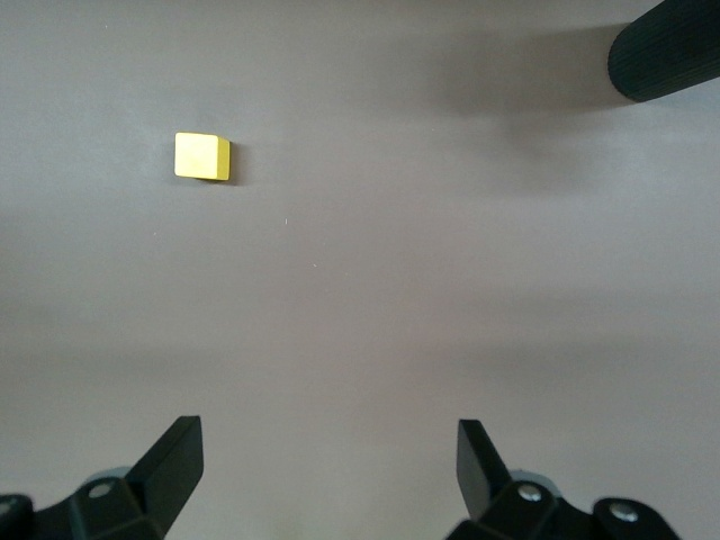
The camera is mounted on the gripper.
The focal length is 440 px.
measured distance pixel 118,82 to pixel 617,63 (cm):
60
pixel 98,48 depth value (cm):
53
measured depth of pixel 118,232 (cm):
56
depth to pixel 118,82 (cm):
53
